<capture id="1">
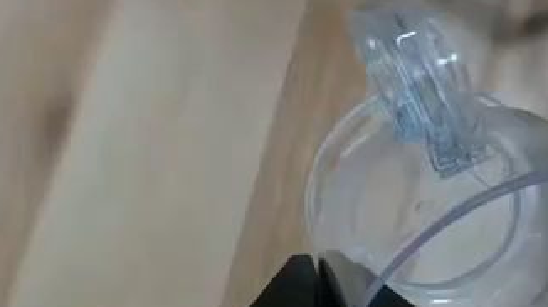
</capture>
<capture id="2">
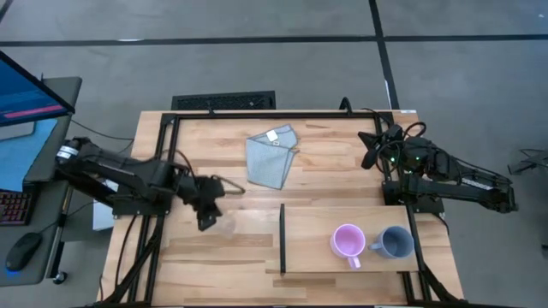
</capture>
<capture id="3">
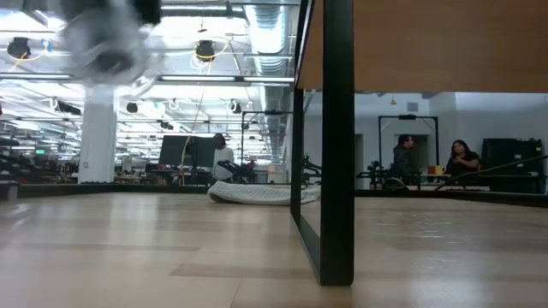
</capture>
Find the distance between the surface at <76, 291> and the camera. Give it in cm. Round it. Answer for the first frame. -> about 22 cm
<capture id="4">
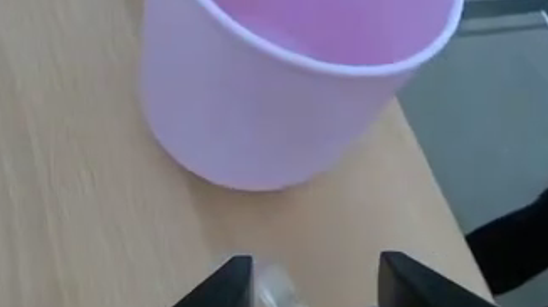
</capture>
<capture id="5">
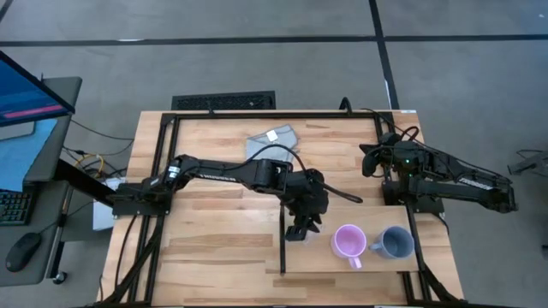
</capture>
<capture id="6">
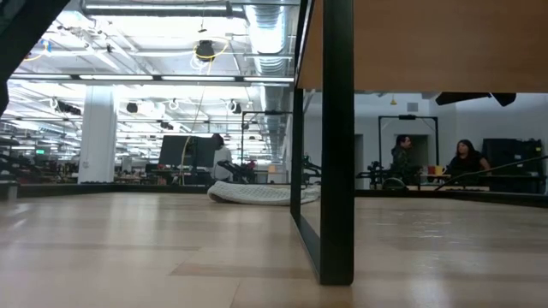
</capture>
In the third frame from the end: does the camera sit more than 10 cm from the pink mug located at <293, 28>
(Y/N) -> Y
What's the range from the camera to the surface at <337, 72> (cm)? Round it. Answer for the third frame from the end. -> about 13 cm
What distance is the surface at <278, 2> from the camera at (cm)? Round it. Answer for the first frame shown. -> about 28 cm
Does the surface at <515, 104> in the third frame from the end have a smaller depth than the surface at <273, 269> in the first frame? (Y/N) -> N
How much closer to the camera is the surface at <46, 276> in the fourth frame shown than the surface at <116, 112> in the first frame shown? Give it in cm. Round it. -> 7 cm
